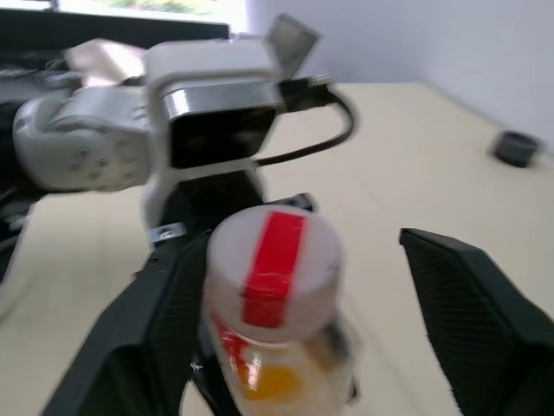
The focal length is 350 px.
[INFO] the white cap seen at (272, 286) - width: 34 millimeters
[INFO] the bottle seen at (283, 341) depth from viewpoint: 92 millimeters
